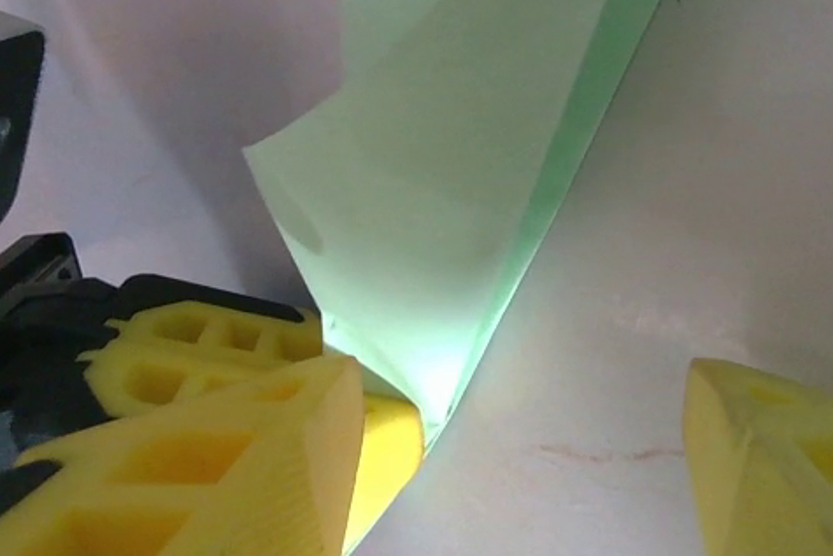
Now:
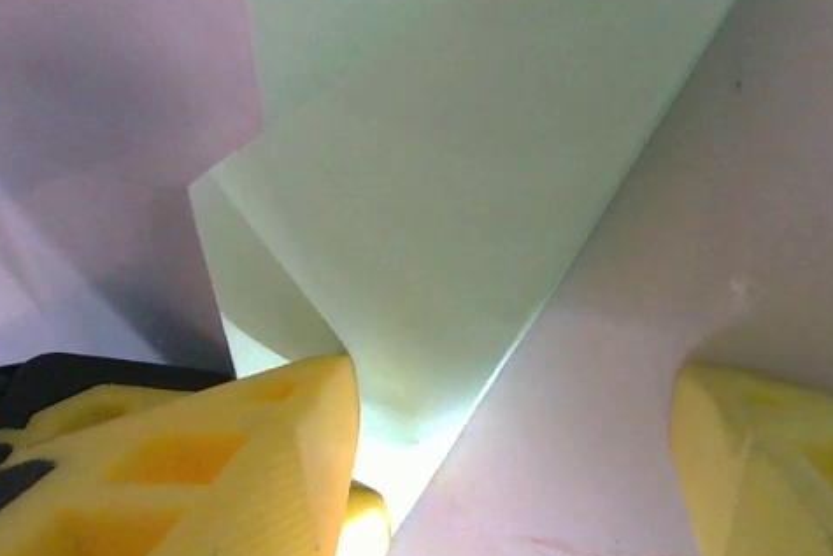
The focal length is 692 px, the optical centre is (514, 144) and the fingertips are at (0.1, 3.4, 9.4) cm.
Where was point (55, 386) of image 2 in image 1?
[151, 297]
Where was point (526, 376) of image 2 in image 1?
[545, 286]
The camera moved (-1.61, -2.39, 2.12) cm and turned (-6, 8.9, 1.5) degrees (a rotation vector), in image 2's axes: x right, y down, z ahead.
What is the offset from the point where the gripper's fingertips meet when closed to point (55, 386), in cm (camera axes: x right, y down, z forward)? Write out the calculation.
Same point in image 1: (151, 297)
Lens distortion: small
Corrected for the turn = (151, 297) rotated by (6, -8.9, -1.5) degrees = (13, 245)
Shift in y = 245 − 386 = -141 px
Pixels from centre = 245 − 144 = 101 px
Depth = (focal length × move down − pixels from centre × move ahead) ÷ shift = (692 × (-2.39) − 101 × 2.12) ÷ (-141) = (-1653.88 − 214.12) ÷ (-141) = -1868 ÷ (-141) = 13.2 cm
Right of the camera ≈ -8.9 cm
Down from the camera ≈ 4.7 cm
Offset = (right, down, depth) − fingertips = (-8.9, 4.7, 13.2) − (0.1, 3.4, 9.4) = (-9.0, 1.3, 3.8) cm
Is that point where the fingertips would close? no
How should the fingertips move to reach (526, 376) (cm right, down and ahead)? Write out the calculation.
Same point in image 1: (545, 286)
Lens distortion: small
Corrected for the turn = (545, 286) rotated by (6, -8.9, -1.5) degrees = (440, 213)
Shift in y = 213 − 376 = -163 px
Pixels from centre = 213 − 144 = 69 px
Depth = (focal length × move down − pixels from centre × move ahead) ÷ shift = (692 × (-2.39) − 69 × 2.12) ÷ (-163) = (-1653.88 − 146.28) ÷ (-163) = -1800.16 ÷ (-163) = 11.0 cm
Right of the camera = (x − centre x) × depth ÷ focal length = (526 − 514) × 11.0 ÷ 692 = 0.2 cm
Down from the camera = (y − centre y) × depth ÷ focal length = (376 − 144) × 11.0 ÷ 692 = 3.7 cm
Offset = (right, down, depth) − fingertips = (0.2, 3.7, 11.0) − (0.1, 3.4, 9.4) = (0.1, 0.3, 1.6) cm
Is that point where the fingertips would close? maybe
